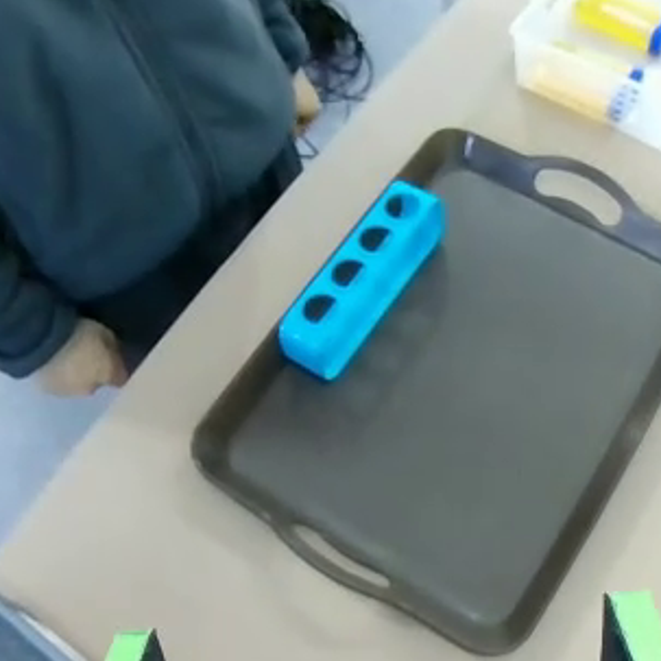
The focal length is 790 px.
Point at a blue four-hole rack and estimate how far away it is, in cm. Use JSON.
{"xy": [361, 278], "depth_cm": 59.9}
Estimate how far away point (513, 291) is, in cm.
64.0
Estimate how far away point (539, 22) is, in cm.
71.2
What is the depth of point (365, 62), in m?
1.988
